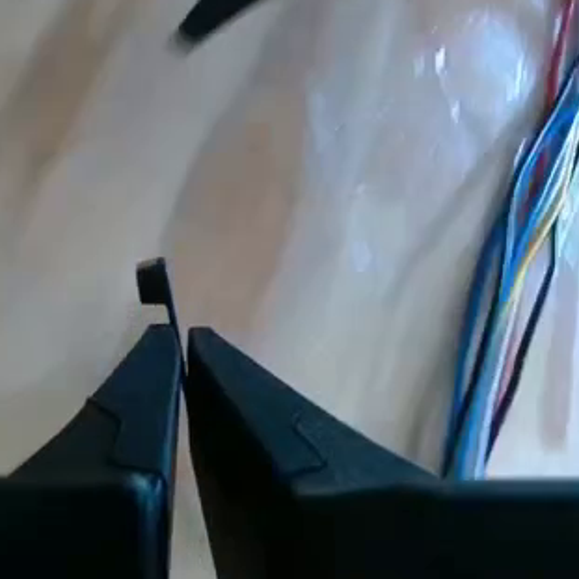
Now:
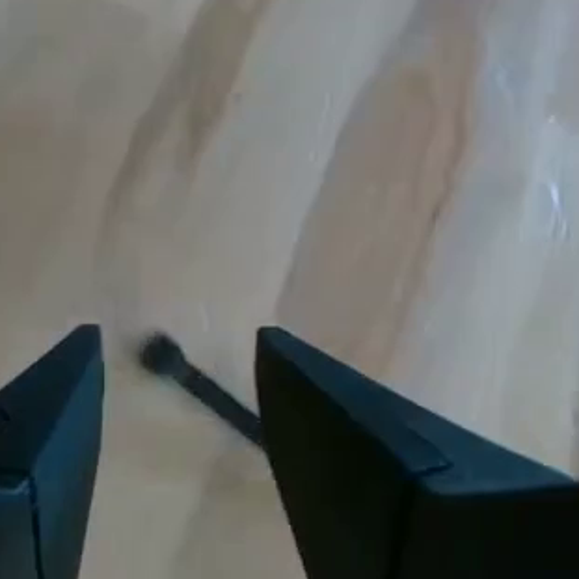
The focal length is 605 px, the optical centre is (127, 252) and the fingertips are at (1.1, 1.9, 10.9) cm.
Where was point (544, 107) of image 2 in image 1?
[358, 171]
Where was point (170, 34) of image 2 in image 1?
[13, 48]
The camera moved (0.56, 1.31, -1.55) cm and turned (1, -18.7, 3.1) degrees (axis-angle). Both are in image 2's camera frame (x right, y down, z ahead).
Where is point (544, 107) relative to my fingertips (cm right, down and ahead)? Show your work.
In image 1: (358, 171)
Lens distortion: small
Corrected for the turn = (358, 171) rotated by (-1, 18.7, -3.1) degrees = (620, 145)
Disparity in x = 620 - 544 = 76 px
Pixels from centre = 620 - 127 = 493 px
Depth = (focal length * move right - pixels from centre * move ahead) / disparity = (605 * 0.56 - 493 * (-1.55)) / 76 = (338.8 - (-764.15)) / 76 = 1102.95 / 76 = 14.5 cm
Right of the camera = (x - centre x) * depth / focal length = (544 - 127) * 14.5 / 605 = 10.0 cm
Down from the camera = (y - centre y) * depth / focal length = (107 - 252) * 14.5 / 605 = -3.5 cm
Offset = (right, down, depth) - fingertips = (10.0, -3.5, 14.5) - (1.1, 1.9, 10.9) = (8.9, -5.4, 3.6) cm
Would the fingertips close on that exact spot? no
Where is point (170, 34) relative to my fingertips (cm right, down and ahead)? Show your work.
In image 1: (13, 48)
Lens distortion: small
Corrected for the turn = (13, 48) rotated by (-1, 18.7, -3.1) degrees = (202, 63)
Disparity in x = 202 - 170 = 32 px
Pixels from centre = 202 - 127 = 75 px
Depth = (focal length * move right - pixels from centre * move ahead) / disparity = (605 * 0.56 - 75 * (-1.55)) / 32 = (338.8 - (-116.25)) / 32 = 455.05 / 32 = 14.2 cm
Right of the camera = (x - centre x) * depth / focal length = (170 - 127) * 14.2 / 605 = 1.0 cm
Down from the camera = (y - centre y) * depth / focal length = (34 - 252) * 14.2 / 605 = -5.1 cm
Offset = (right, down, depth) - fingertips = (1.0, -5.1, 14.2) - (1.1, 1.9, 10.9) = (-0.1, -7.0, 3.3) cm
Would the fingertips close on that exact spot? no
